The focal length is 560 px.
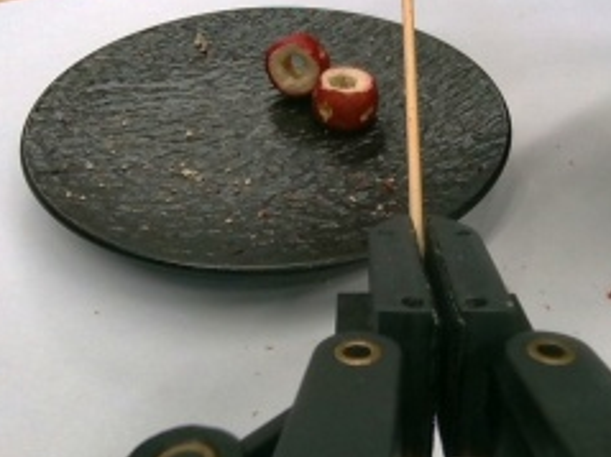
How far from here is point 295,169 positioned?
0.786ft

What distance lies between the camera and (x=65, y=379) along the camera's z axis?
0.589ft

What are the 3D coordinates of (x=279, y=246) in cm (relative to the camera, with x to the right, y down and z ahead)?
(-0.8, 0.6, 19.5)

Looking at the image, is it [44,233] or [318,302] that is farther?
[44,233]

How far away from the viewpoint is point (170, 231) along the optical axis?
20.1cm

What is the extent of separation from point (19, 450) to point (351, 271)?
0.383 ft

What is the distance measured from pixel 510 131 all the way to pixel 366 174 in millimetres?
66

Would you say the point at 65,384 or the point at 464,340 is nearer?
the point at 464,340

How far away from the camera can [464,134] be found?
0.242 meters

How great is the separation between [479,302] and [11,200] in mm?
223

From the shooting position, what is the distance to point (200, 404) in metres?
0.171

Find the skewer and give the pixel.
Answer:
(407, 80)

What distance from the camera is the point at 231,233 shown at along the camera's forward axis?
0.203m

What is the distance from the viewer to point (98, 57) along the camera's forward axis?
0.286m

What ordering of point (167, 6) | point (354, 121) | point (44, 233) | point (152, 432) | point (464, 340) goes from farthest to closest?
point (167, 6) > point (354, 121) > point (44, 233) > point (152, 432) > point (464, 340)

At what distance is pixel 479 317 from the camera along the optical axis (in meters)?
0.074

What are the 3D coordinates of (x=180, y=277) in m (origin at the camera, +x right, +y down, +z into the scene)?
(-0.045, 0.018, 0.209)

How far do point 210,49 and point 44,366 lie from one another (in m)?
0.189
